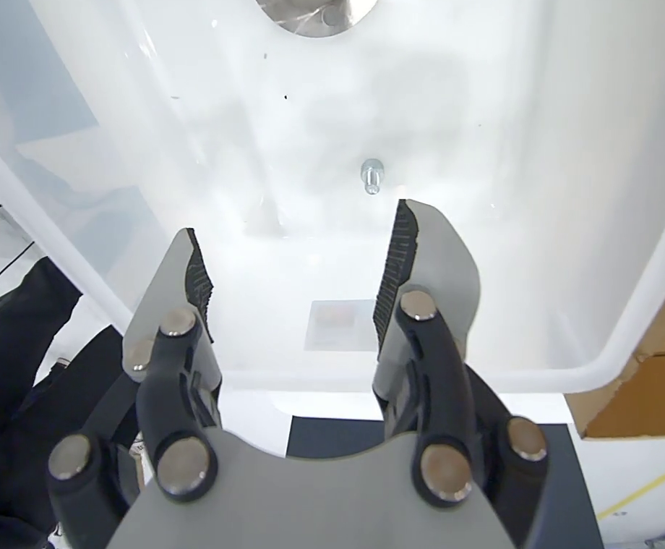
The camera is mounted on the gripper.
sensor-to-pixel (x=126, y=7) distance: 13 centimetres.
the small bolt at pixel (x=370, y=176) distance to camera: 18 centimetres.
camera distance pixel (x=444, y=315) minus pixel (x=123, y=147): -10 centimetres.
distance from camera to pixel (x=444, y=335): 8 centimetres.
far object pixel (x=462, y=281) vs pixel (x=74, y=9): Pixel (x=74, y=9).
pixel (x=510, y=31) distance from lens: 13 centimetres.
